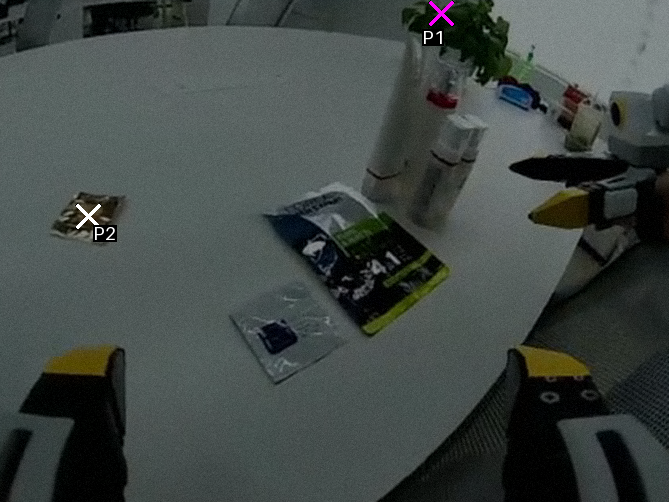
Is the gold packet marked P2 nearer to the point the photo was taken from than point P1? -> yes
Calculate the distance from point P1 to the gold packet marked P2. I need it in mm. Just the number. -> 1050
